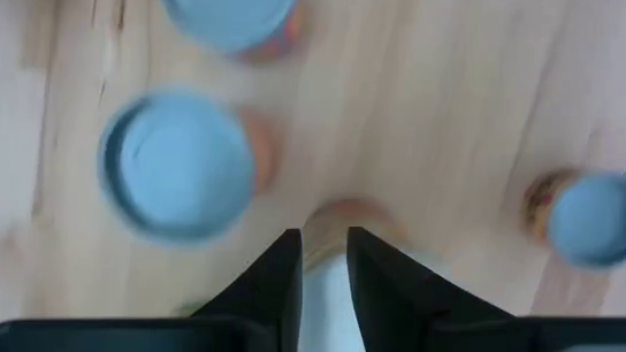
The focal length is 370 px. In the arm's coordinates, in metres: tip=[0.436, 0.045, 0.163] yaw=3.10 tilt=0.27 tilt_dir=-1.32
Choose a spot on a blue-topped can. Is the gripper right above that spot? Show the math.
Blue-topped can: at (235, 7)
Spot straight below the gripper: (322, 186)
Offset right in the picture: about -0.041 m
Offset up in the picture: about 0.093 m
Picture right, in the arm's axes = (cos(yaw), sin(yaw)) = (cos(3.10), sin(3.10)) = (-0.999, 0.042)
Picture up, in the arm's axes = (-sin(yaw), cos(yaw)) = (-0.042, -0.999)
Move = offset right * picture right + offset up * picture up = -0.041 * (-0.999, 0.042) + 0.093 * (-0.042, -0.999) = (0.037, -0.095) m
Target = tip + move = (0.436, 0.045) + (0.037, -0.095) = (0.473, -0.050) m
Length of the move = sqrt(0.037^2 + (-0.095)^2) = 0.102 m
Lined up (within 0.02 m)? 0.102 >= 0.02, so no
